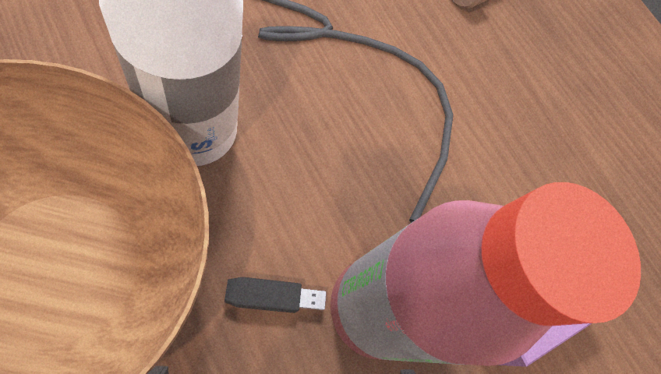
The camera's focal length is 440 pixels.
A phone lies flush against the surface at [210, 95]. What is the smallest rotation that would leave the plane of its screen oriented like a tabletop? About 90°
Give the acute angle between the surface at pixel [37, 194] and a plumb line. About 52°
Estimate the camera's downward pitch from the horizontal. About 66°
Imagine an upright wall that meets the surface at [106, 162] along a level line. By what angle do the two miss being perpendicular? About 46°
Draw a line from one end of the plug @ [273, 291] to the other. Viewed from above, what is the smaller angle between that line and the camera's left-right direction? About 4°
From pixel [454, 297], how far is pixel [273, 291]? About 102 mm
